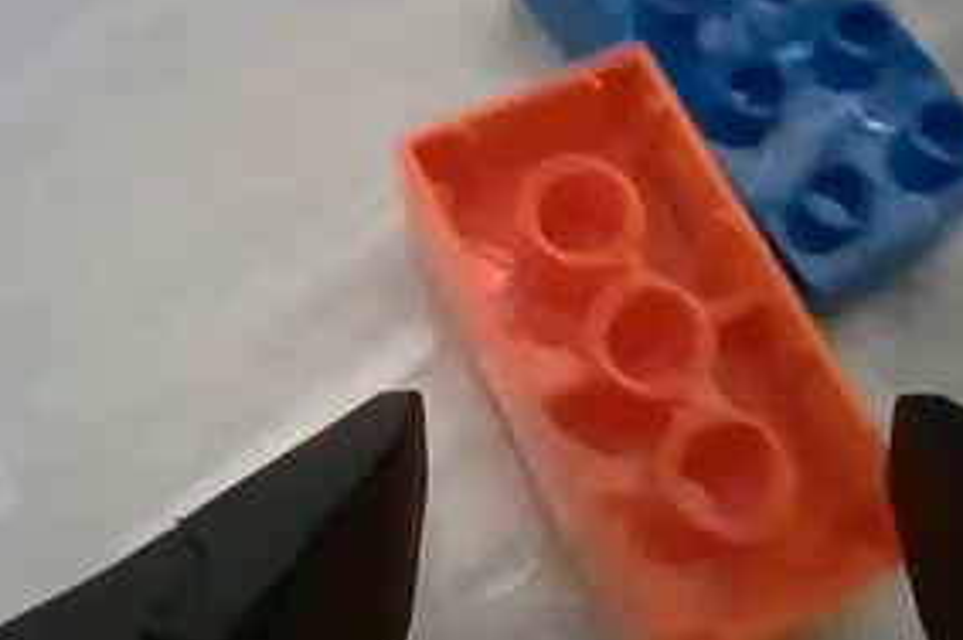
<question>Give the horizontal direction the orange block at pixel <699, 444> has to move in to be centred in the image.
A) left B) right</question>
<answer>A</answer>
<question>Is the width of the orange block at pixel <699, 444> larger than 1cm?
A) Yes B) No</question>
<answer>A</answer>
